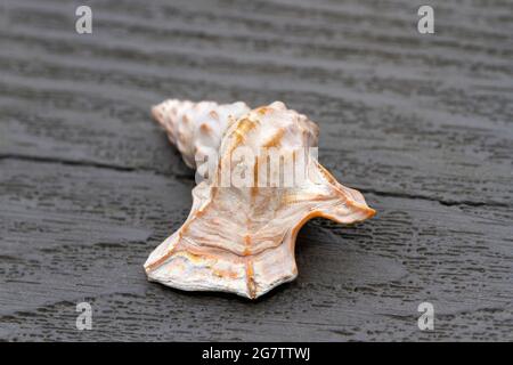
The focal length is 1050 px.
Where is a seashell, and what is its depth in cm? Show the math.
Pixel: (252, 210)
Endpoints: (211, 290), (284, 105)
Size in the image = √((284 - 211)² + (290 - 105)²) = 199 px
Actual size ≈ 2.7 cm
Distance = focal length · actual size / size in the image = 1050 · 2.7 / 199 = 14.2 cm
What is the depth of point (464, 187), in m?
0.159
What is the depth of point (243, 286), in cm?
14.1
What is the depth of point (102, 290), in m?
0.146
